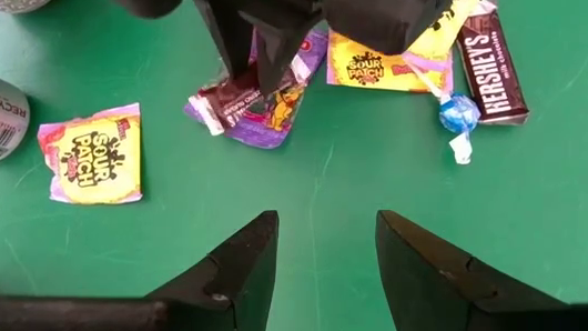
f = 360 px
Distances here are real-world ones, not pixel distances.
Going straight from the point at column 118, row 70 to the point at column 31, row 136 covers 8.5 cm.
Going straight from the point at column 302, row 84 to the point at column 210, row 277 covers 19.5 cm.
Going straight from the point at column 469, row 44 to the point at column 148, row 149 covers 22.5 cm.
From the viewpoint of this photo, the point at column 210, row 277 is 6.4 cm away.
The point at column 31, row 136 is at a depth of 27.0 cm.
